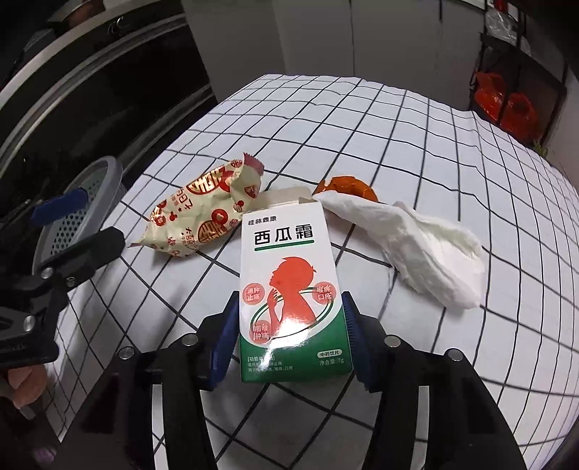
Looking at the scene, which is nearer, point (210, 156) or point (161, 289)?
point (161, 289)

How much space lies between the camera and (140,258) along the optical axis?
164 millimetres

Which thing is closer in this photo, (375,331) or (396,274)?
(375,331)

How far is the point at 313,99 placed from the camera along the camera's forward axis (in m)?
0.25

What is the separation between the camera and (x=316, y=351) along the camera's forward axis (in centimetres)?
8.8

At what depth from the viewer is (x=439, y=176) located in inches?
6.30

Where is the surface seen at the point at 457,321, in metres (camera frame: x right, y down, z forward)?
(0.103, 0.046, 0.103)

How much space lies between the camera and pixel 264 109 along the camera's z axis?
0.26m

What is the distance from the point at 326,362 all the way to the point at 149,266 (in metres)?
0.16

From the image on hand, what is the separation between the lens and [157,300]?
0.14 meters

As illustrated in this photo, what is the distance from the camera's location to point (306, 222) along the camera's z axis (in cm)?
12.1

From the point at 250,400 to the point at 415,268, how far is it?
11.6cm

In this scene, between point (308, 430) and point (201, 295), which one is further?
point (201, 295)

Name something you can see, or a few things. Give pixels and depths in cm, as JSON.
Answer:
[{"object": "checked tablecloth", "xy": [416, 152], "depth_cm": 17.9}, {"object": "orange peel", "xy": [347, 187], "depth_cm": 13.9}, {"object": "crumpled white tissue", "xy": [416, 250], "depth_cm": 9.5}]

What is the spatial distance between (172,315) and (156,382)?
81 millimetres

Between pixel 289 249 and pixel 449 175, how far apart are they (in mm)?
168

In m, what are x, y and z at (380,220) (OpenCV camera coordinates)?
(0.045, -0.013, 0.104)

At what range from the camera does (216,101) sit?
0.62m
